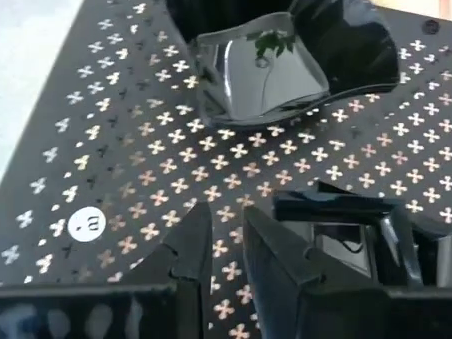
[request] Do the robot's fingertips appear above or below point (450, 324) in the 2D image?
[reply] above
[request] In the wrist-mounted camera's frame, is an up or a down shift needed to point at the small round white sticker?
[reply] down
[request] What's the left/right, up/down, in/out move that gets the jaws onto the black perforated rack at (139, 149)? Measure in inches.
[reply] 1.6 inches to the left / 0.3 inches up / 2.1 inches forward
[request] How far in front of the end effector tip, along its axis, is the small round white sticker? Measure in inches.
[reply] ~1.2 inches
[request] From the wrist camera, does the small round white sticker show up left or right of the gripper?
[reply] left
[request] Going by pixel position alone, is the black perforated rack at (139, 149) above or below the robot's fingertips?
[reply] above
